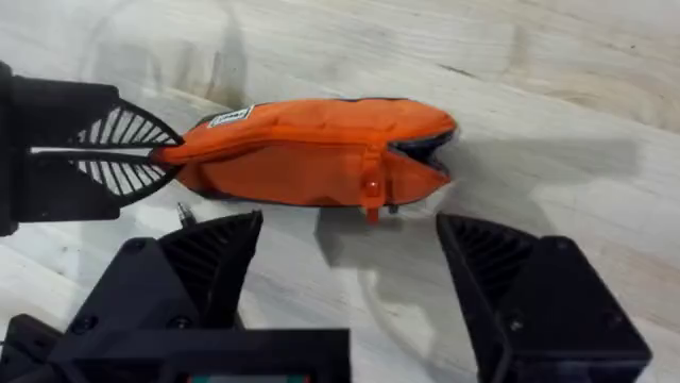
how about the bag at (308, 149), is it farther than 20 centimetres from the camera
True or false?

True.

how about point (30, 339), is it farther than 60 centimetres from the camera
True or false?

False.

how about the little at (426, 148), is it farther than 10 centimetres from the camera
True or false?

True.

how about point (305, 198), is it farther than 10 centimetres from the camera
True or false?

True.

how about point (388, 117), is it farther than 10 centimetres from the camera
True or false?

True.

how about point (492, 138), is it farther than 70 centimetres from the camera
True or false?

False.

